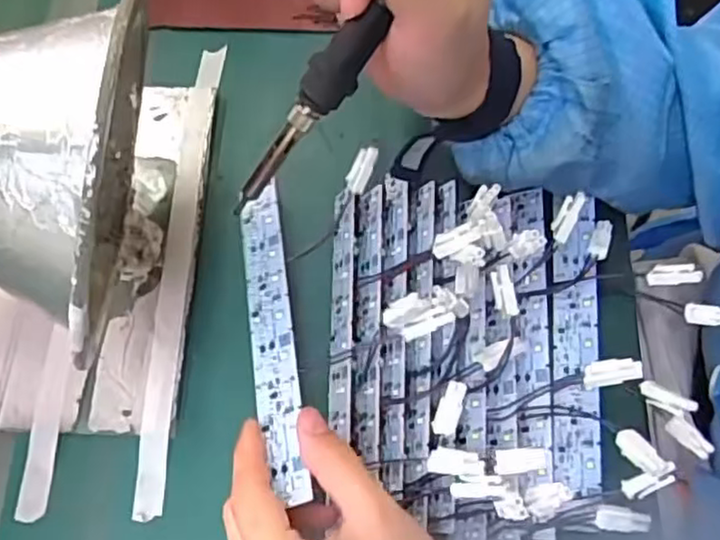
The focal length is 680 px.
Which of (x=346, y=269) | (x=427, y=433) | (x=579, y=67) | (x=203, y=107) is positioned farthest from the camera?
(x=203, y=107)

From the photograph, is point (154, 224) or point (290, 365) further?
point (154, 224)

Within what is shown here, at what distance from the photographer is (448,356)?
1.175ft

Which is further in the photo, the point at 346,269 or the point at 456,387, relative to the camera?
the point at 346,269

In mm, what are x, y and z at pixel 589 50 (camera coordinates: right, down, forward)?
(104, -100, 308)

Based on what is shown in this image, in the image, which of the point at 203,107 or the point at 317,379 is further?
the point at 203,107

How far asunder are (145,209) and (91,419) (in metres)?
0.128

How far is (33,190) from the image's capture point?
24.9cm

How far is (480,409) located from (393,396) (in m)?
0.046

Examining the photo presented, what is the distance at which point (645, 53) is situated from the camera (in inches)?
12.73

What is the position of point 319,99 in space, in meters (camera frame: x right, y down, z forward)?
(-0.017, -0.071, 0.283)

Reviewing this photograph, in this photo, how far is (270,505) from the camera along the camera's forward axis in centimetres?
29.1

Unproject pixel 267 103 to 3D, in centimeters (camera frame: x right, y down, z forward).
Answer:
(-6.0, -10.8, 44.5)

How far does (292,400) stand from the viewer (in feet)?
1.077

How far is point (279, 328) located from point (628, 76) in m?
0.213

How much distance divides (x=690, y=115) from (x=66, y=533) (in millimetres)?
479

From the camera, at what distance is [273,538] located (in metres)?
0.277

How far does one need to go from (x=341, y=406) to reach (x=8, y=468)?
25.1 centimetres

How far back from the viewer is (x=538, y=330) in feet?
1.218

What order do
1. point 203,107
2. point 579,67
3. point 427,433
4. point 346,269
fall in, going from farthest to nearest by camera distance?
point 203,107 > point 346,269 > point 427,433 > point 579,67

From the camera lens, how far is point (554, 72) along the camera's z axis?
321mm

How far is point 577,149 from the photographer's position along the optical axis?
32.7 cm

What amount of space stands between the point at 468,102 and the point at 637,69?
85mm
